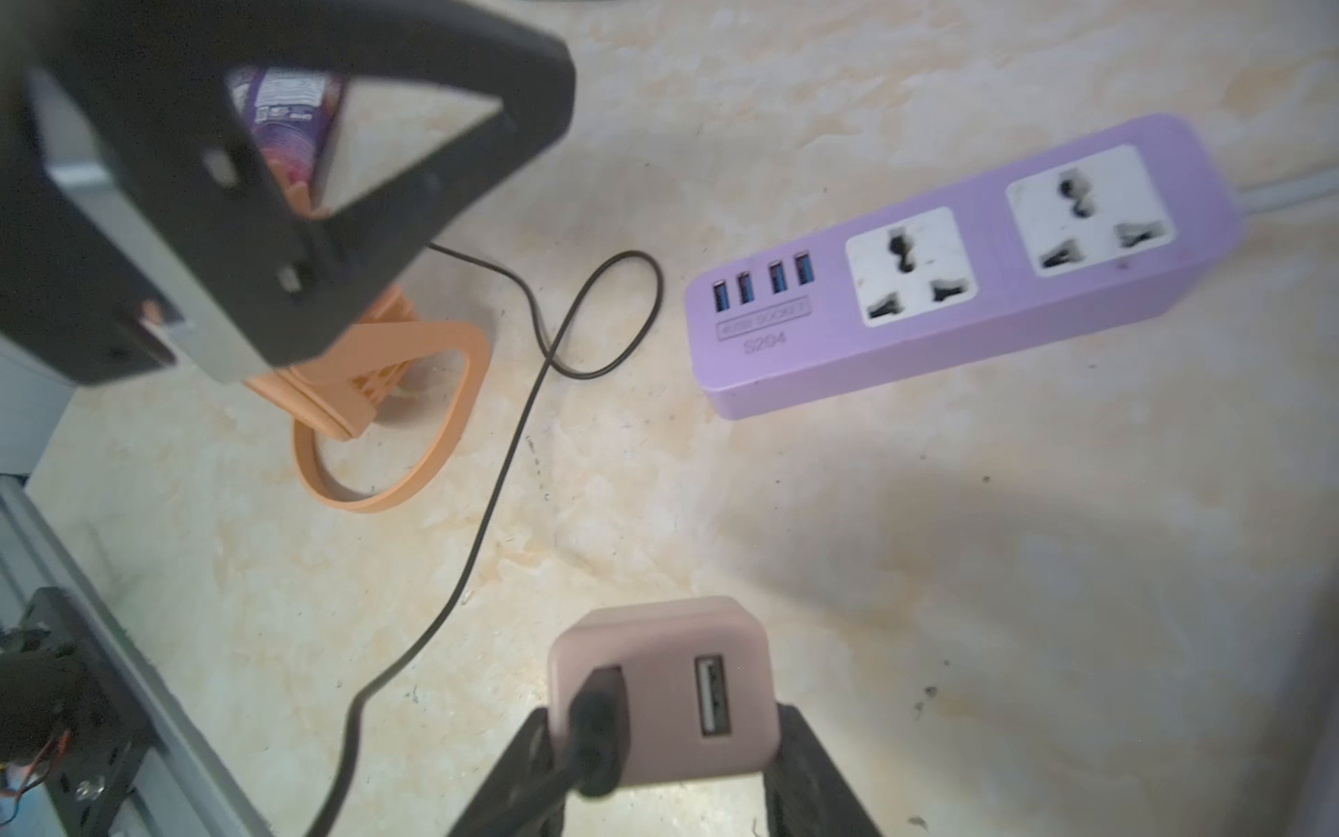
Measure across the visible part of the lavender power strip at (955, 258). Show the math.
Real size ≈ 5.3 cm
Edges: (932, 192), (990, 357)
Size in the image = √((990 − 932)² + (357 − 192)²) = 175 px
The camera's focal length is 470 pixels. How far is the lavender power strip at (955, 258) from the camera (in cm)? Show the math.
Depth = focal length × real size / size in the image = 470 × 5.3 / 175 = 14.2 cm
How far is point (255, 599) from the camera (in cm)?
27.4
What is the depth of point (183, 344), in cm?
8.4
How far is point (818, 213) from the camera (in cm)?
19.8
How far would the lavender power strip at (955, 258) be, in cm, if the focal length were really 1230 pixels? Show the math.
Depth = focal length × real size / size in the image = 1230 × 5.3 / 175 = 37.3 cm
